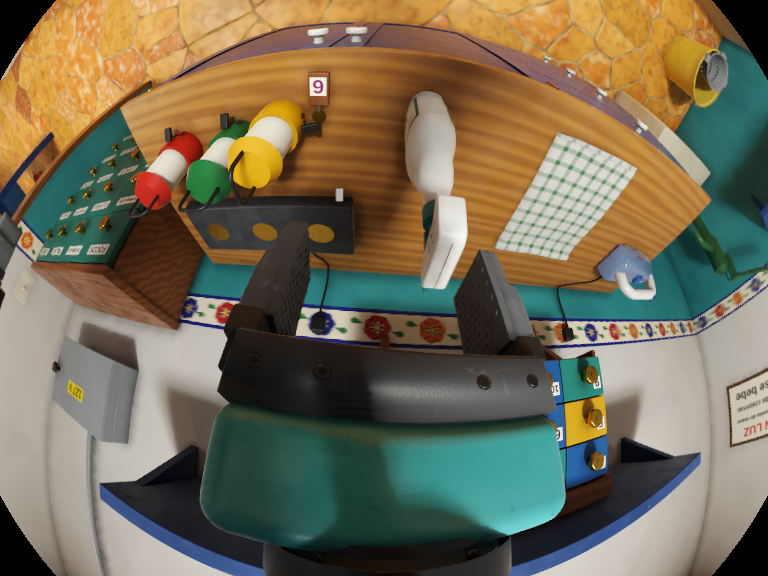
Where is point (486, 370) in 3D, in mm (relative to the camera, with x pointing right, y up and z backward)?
(29, -23, -68)

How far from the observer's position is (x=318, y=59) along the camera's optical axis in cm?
25.5

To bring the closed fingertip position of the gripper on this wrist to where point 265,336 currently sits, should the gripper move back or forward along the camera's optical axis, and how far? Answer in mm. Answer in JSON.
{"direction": "back", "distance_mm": 67}

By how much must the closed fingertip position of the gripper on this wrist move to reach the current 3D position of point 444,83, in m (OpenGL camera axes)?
(0.082, 0.274, -0.153)

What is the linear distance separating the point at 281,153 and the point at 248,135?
5.2cm

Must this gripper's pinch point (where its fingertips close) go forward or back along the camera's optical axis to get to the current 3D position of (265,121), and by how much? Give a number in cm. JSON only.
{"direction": "forward", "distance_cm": 15.0}

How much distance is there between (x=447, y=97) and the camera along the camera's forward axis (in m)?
0.303

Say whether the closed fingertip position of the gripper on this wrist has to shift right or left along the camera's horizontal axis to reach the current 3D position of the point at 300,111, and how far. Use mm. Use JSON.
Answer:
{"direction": "left", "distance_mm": 129}

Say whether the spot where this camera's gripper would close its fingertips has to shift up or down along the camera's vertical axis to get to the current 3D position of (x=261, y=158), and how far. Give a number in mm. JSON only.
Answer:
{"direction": "up", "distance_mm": 139}

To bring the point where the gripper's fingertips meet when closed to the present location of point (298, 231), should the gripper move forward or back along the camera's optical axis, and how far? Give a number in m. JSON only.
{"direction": "back", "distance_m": 0.024}

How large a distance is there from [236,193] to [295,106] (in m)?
0.179

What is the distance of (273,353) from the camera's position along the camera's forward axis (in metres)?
0.061

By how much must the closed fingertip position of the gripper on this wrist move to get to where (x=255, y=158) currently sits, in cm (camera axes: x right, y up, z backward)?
(-15.4, 14.0, -12.7)

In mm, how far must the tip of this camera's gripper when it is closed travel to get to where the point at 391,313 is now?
554

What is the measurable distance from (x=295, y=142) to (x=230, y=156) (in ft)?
0.362

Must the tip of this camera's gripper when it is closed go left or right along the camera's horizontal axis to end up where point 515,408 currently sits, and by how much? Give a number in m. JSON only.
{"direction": "right", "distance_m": 0.033}

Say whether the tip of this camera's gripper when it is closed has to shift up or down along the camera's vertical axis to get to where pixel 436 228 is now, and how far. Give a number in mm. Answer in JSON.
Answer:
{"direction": "up", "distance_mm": 34}

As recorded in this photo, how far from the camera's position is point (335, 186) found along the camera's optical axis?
1.538 feet

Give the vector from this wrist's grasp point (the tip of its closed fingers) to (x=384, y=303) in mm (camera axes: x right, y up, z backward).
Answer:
(-2, -53, -561)

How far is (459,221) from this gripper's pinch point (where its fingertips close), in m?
0.090
